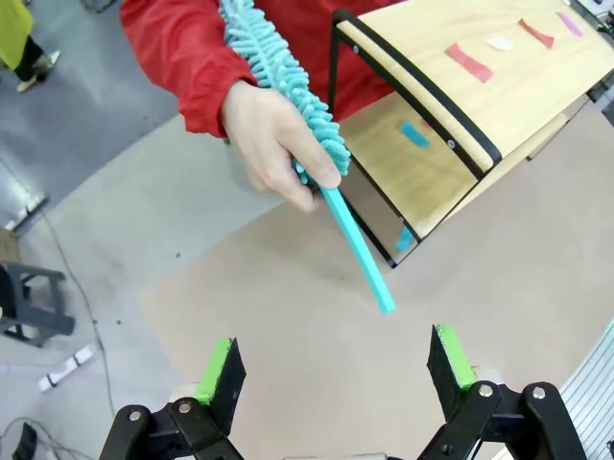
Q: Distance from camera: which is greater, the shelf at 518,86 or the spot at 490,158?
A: The farther one is the shelf at 518,86.
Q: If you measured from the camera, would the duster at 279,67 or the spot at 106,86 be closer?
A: The duster at 279,67, by the look of it.
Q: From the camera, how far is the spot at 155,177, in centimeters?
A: Around 162.3 centimeters.
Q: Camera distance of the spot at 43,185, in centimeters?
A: That's 160.7 centimeters.
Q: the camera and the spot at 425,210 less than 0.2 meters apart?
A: No.
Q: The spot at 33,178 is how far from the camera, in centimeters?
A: 162.0 centimeters, roughly.
